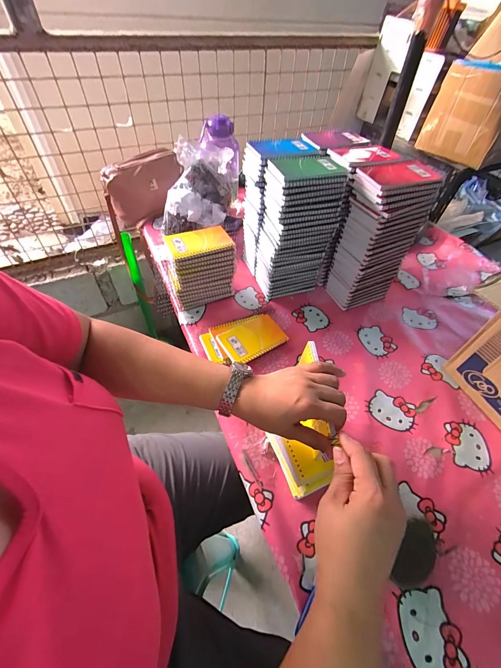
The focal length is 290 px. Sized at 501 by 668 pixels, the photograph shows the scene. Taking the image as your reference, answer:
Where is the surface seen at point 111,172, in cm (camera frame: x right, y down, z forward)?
(-38.9, -45.1, 79.7)

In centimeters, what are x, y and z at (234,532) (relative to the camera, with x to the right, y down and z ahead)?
(-5.6, 67.6, 97.3)

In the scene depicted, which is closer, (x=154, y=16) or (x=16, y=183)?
(x=16, y=183)

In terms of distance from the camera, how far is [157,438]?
1.655ft

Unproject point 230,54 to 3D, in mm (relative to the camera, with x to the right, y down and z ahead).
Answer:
(-57, -797, 814)

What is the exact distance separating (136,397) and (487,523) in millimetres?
538

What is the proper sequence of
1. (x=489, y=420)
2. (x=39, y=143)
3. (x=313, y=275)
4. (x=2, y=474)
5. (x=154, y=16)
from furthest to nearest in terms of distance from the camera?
(x=154, y=16) > (x=39, y=143) > (x=313, y=275) > (x=489, y=420) > (x=2, y=474)

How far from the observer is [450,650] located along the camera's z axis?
1.106ft

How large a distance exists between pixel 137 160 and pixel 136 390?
0.784 metres

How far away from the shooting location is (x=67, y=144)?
0.794 m

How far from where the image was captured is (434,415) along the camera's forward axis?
52.7cm

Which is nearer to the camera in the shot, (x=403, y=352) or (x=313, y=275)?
(x=403, y=352)

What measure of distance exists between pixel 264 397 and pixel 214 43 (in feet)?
3.217

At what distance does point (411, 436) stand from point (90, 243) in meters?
1.155

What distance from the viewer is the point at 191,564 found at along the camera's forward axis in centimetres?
49.8

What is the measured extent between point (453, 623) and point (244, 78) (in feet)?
4.212

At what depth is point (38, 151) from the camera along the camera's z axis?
0.791 m

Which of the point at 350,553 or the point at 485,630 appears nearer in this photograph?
the point at 350,553

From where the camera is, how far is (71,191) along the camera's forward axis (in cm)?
88.9

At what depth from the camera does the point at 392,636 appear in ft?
1.125

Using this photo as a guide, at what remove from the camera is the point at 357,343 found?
0.631 meters

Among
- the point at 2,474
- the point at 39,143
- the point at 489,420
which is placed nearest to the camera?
the point at 2,474

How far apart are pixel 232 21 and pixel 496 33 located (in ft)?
6.273
